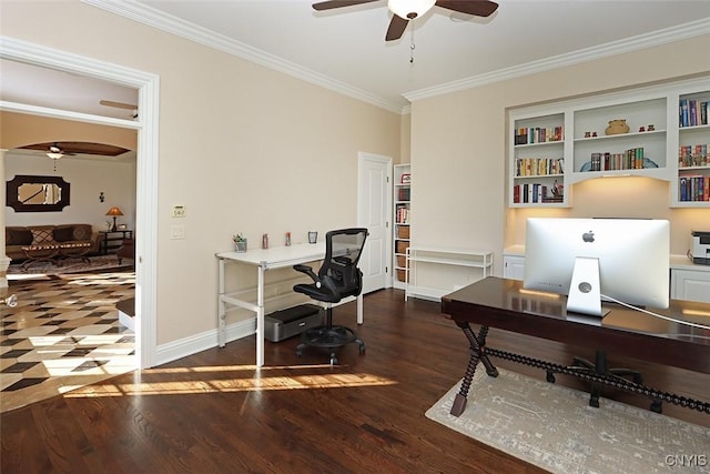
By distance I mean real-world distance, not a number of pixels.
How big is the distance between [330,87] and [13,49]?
3.06 metres

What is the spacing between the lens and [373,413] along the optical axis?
7.83 ft

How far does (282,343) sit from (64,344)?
207cm

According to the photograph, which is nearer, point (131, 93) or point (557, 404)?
point (557, 404)

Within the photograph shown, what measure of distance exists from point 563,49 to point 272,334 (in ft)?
13.5

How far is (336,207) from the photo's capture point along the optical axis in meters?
4.94

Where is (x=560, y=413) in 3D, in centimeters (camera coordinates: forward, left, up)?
(236, -131, -112)

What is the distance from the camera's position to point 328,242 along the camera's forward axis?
3199mm

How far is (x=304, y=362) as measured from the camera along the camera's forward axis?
317cm

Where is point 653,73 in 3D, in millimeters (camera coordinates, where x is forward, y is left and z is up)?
(3512, -2842, 1550)

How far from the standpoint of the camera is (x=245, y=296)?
3.83 metres

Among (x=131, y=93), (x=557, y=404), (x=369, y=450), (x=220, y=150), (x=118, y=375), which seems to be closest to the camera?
(x=369, y=450)

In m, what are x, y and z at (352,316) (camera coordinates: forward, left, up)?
(4.49, 0.03, -0.97)

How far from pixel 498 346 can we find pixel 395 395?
4.59 ft

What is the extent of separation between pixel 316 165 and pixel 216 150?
4.57ft

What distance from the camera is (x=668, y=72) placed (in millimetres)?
3445

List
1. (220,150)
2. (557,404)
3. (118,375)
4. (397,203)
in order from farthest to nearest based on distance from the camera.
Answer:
(397,203), (220,150), (118,375), (557,404)

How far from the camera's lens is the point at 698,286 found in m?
3.30

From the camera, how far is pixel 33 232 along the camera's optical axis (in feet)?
27.1

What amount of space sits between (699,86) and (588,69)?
3.10ft

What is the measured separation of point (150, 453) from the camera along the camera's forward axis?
1.99 m

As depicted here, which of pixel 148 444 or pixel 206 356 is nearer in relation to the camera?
pixel 148 444

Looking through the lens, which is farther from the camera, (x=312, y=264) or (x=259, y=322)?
(x=312, y=264)
